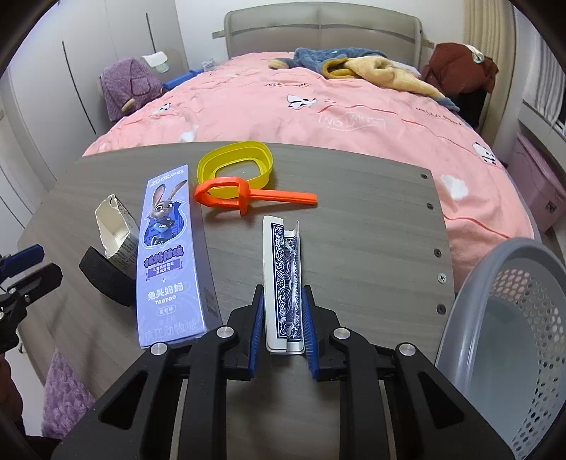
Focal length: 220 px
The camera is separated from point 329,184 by 188 mm.
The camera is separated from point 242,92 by 580 mm.
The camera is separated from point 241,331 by 82 mm.
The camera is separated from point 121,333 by 118 mm.
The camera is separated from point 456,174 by 298 mm.
